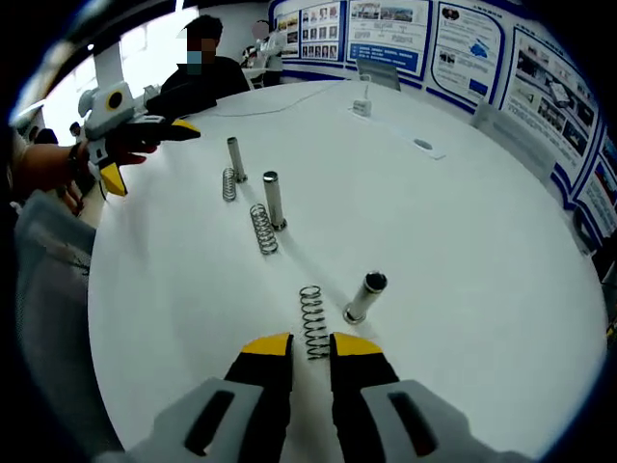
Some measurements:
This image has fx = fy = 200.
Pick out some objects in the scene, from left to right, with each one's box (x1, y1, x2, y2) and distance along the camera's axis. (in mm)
metal spring: [222, 168, 236, 202]; 210 mm
metal pin: [228, 137, 248, 182]; 190 mm
metal spring: [250, 204, 278, 255]; 173 mm
gray chair: [250, 72, 265, 89]; 1726 mm
metal pin: [263, 171, 287, 231]; 178 mm
metal spring: [299, 286, 330, 360]; 125 mm
metal pin: [343, 271, 388, 324]; 92 mm
white power strip: [352, 99, 372, 117]; 376 mm
gray chair: [357, 59, 400, 92]; 1105 mm

